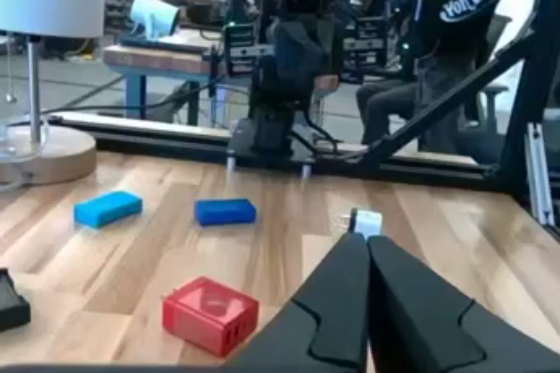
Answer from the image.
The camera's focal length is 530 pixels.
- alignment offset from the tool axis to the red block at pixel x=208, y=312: left: 8.2 centimeters / down: 14.4 centimeters
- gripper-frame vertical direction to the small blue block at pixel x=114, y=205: down
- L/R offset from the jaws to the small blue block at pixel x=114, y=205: left: 19.7 centimeters
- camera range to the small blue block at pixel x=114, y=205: 47.8 centimeters
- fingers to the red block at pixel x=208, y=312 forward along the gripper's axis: 19.3 centimeters
